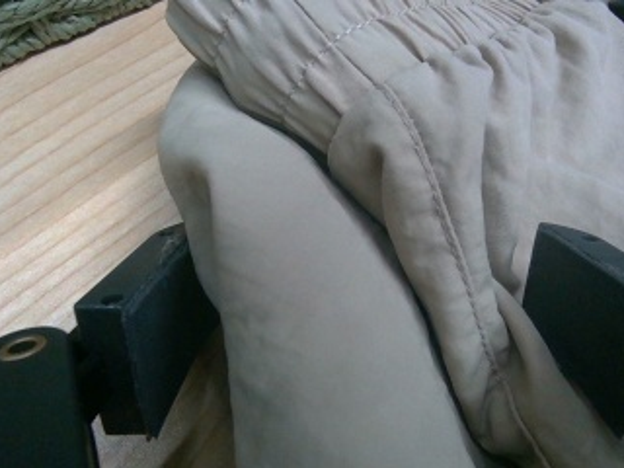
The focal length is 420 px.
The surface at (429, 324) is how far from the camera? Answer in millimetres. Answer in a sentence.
The range from the camera to the surface at (429, 324) is 72 millimetres.
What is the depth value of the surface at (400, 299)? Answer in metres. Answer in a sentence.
In camera coordinates, the surface at (400, 299) has a depth of 0.070 metres.
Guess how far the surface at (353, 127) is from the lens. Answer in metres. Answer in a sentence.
In camera coordinates, the surface at (353, 127) has a depth of 0.069 metres.
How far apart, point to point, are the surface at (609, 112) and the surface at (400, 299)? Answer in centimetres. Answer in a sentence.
As the crow flies, the surface at (609, 112) to the surface at (400, 299) is 9.0 centimetres.
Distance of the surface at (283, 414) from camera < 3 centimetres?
No.
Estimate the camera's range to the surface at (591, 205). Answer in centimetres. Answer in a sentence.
The depth of the surface at (591, 205) is 9.7 centimetres.
